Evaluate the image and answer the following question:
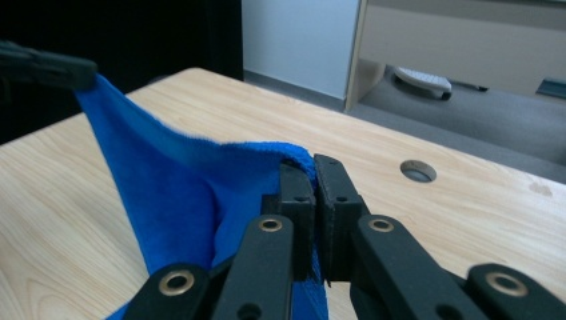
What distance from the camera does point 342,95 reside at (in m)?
1.654

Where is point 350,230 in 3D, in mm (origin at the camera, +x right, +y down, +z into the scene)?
(18, 19, 79)

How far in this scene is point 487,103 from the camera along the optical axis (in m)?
1.780

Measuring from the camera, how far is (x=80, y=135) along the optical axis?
1.555ft

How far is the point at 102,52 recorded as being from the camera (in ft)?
3.960

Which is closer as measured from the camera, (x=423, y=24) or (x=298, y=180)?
(x=298, y=180)

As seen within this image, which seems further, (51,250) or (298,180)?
(51,250)

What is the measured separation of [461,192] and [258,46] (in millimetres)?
1647

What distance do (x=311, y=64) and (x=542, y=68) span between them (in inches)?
40.19

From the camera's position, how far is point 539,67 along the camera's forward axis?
3.681ft

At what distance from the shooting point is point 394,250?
0.062m

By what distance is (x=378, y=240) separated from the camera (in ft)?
0.213

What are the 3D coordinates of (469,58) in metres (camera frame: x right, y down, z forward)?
(0.808, -0.441, 1.246)

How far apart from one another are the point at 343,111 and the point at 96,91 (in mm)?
1552

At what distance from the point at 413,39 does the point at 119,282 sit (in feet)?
4.828

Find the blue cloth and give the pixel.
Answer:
(174, 194)

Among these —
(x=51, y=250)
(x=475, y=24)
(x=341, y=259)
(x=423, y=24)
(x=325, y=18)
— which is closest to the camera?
(x=341, y=259)

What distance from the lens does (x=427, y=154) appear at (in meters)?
0.444
